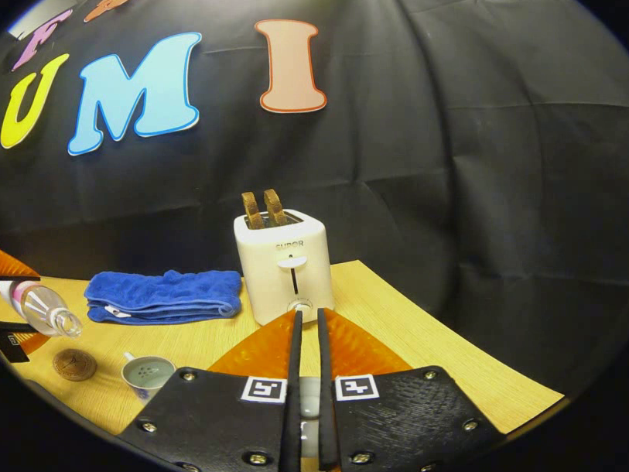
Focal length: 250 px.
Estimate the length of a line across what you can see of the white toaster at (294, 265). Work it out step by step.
Real size ≈ 12.0 cm
Edges: (243, 273), (329, 260)
Apparent size = sqrt((329 - 243)^2 + (273 - 260)^2) = 87 px
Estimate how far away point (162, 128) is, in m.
0.45
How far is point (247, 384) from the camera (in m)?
0.06
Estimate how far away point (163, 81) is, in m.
0.43
